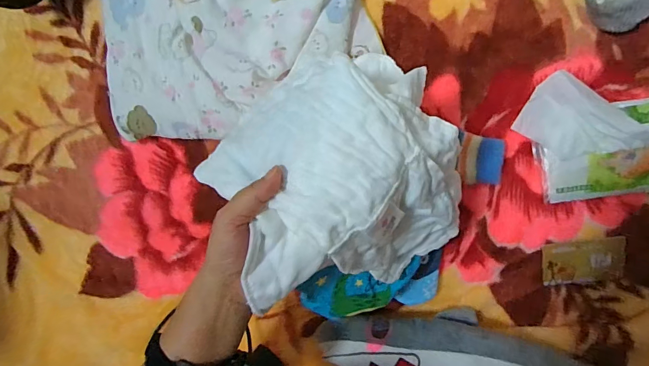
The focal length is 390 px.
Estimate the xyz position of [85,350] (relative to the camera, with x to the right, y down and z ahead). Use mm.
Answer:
(-331, 231, 535)

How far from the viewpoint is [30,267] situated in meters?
0.566

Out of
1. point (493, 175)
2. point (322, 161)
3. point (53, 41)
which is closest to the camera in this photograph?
point (322, 161)

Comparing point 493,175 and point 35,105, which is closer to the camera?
point 493,175

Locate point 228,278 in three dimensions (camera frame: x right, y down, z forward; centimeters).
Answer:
(-7.6, 7.6, 30.8)

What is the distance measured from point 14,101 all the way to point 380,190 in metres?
0.533

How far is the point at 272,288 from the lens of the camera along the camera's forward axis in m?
0.307

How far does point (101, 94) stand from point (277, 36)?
0.840 ft

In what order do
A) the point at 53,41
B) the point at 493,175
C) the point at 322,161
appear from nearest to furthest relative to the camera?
the point at 322,161, the point at 493,175, the point at 53,41

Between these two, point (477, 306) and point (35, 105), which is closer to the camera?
point (477, 306)

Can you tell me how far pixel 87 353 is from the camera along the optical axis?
534mm

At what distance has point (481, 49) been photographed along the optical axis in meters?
0.443

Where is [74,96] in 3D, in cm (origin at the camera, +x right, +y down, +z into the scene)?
(-33.3, -11.5, 51.6)

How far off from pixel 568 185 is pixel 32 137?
0.685 meters

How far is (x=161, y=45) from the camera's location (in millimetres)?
458

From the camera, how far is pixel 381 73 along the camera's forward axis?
399mm

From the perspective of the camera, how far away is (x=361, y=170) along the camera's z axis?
0.284 m

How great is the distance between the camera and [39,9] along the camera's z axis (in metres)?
0.518

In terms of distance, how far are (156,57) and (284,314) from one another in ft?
1.197

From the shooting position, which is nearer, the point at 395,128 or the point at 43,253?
the point at 395,128

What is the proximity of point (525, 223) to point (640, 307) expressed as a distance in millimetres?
158

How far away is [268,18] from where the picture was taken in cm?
43.9

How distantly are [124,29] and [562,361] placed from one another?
63.7 cm
